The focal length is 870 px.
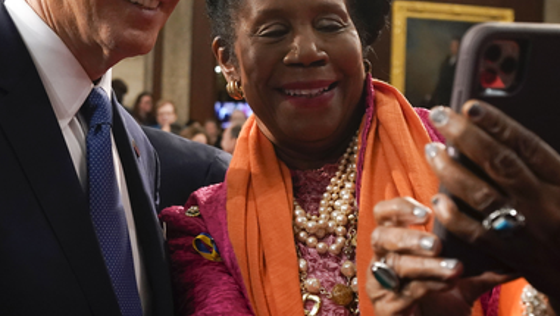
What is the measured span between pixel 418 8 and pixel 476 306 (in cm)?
982

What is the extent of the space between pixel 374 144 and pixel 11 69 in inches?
25.3

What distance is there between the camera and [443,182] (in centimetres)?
97

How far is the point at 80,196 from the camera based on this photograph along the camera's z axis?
1460 mm

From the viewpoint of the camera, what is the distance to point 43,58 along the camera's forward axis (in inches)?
61.3

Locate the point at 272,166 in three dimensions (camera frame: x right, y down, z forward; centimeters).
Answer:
(-1, 2, 163)

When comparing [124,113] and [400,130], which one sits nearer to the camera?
[400,130]

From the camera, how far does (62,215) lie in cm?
142

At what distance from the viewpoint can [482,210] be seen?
96cm

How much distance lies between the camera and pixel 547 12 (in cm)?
1220

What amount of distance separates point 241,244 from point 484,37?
0.72 meters

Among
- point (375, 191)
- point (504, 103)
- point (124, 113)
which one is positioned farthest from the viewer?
point (124, 113)

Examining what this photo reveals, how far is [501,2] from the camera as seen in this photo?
11.8 meters

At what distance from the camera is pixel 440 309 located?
115cm

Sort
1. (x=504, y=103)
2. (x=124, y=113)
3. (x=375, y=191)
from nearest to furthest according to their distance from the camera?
(x=504, y=103), (x=375, y=191), (x=124, y=113)

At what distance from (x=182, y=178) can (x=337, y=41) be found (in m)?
0.87

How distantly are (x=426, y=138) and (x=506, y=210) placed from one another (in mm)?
596

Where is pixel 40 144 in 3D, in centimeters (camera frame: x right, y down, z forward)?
(-40, -2, 145)

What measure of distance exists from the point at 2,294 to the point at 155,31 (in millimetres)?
546

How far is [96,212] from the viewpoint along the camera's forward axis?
5.01 ft

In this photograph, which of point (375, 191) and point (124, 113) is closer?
point (375, 191)

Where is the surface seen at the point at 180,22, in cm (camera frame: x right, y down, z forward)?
(-116, -157, 1002)
